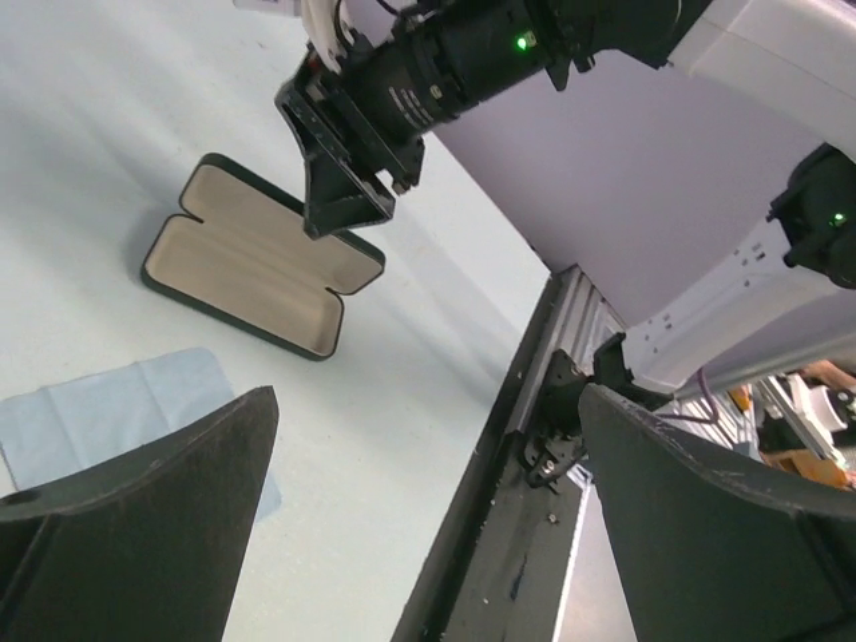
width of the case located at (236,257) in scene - 11.2cm
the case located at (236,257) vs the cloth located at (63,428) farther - the case
